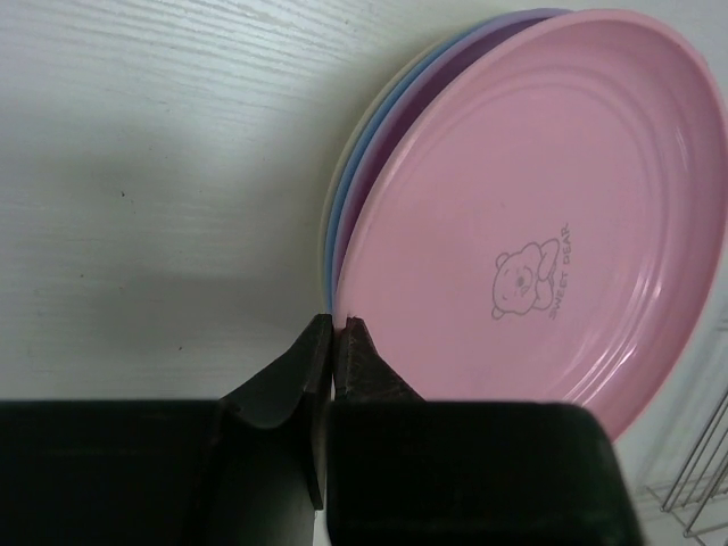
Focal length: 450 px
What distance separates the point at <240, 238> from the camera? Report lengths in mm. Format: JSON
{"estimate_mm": 193}
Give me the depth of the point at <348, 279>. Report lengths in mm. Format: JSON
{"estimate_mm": 139}
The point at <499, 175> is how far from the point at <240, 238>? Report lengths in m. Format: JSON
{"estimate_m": 0.112}
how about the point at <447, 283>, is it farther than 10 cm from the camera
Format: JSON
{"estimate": true}
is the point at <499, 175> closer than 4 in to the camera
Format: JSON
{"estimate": false}
